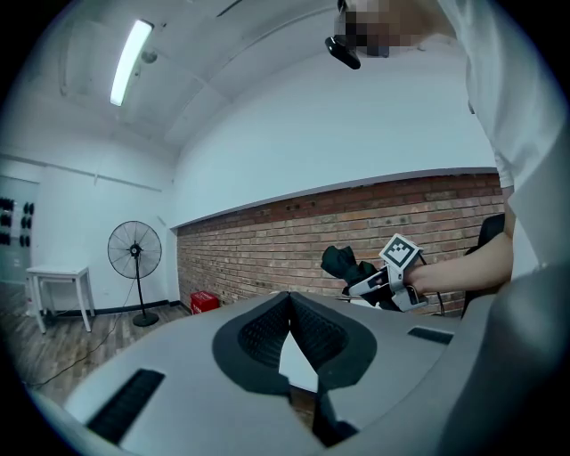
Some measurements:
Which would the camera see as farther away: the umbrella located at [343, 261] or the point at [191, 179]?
point at [191, 179]
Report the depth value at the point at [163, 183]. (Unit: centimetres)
190
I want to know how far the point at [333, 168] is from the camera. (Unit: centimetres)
70
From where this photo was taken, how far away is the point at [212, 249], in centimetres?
139
